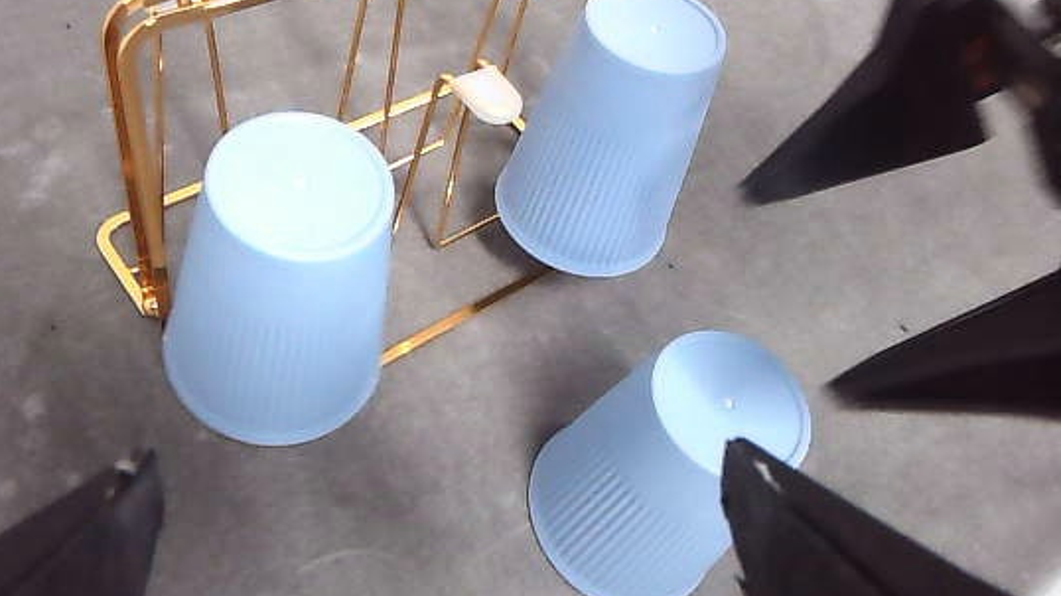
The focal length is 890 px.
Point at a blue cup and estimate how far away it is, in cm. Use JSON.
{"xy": [275, 324], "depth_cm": 27.2}
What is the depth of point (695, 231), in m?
0.49
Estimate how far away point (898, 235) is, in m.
0.52
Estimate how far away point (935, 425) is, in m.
0.45
